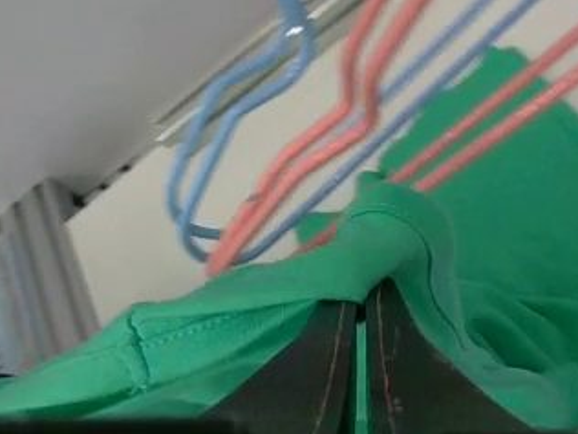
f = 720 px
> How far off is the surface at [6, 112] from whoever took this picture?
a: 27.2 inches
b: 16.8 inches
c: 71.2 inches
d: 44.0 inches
a
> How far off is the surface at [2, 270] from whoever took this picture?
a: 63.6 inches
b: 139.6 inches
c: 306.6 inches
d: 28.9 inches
d
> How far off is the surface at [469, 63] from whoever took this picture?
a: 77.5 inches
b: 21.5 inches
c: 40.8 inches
b
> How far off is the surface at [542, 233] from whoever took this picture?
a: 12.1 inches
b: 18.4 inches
b
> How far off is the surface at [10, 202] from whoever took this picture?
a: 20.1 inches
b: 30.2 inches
b
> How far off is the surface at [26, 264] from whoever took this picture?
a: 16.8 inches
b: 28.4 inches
b
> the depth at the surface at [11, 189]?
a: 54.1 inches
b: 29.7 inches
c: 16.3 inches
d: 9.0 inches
b
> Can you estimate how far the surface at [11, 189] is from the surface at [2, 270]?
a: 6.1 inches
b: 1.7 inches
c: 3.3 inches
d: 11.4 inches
c
